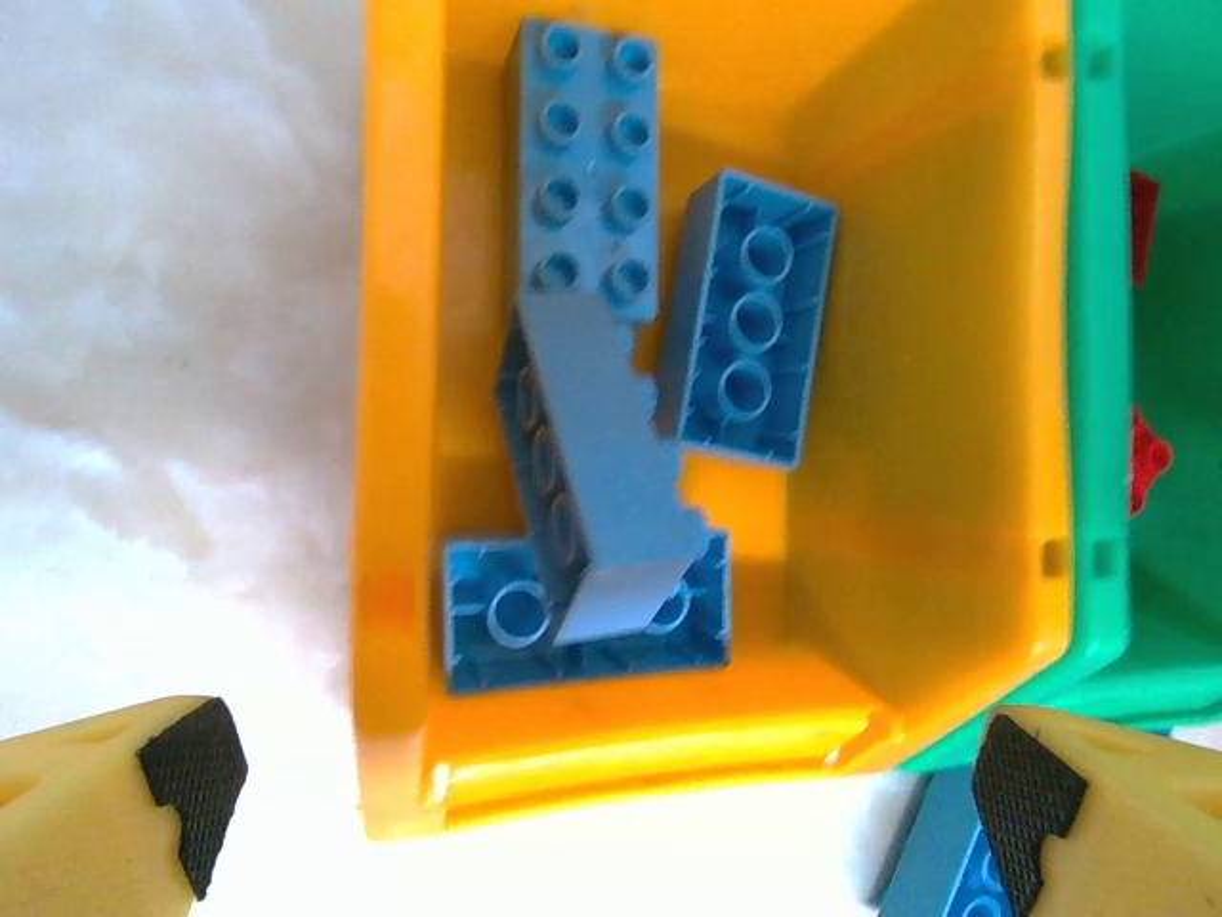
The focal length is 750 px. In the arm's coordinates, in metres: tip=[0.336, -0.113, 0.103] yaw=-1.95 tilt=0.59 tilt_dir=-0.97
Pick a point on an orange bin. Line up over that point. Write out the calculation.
Orange bin: at (917, 383)
Where the gripper would land: (494, 637)
Offset right in the picture ≈ 0.081 m
Offset up in the picture ≈ 0.054 m
Picture right, in the arm's axes = (cos(yaw), sin(yaw)) = (cos(-1.95), sin(-1.95)) = (-0.370, -0.929)
Picture up, in the arm's axes = (-sin(yaw), cos(yaw)) = (0.929, -0.370)
Move = offset right × picture right + offset up × picture up = 0.081 × (-0.370, -0.929) + 0.054 × (0.929, -0.370) = (0.020, -0.095) m
New position = tip + move = (0.336, -0.113) + (0.020, -0.095) = (0.356, -0.208) m
Distance to move = √(0.020² + (-0.095)²) = 0.097 m
Lined up to begin with (within 0.02 m)? 0.097 ≥ 0.02, so no
